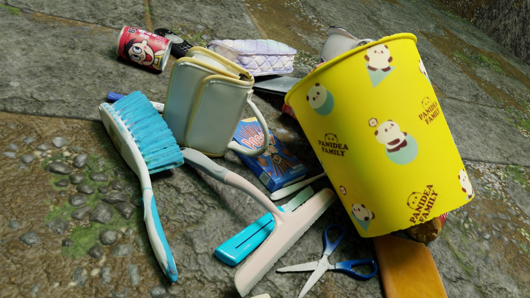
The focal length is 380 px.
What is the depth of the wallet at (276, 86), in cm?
86.6
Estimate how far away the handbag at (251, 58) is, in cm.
88.8
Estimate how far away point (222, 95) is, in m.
0.571
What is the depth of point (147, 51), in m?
0.730
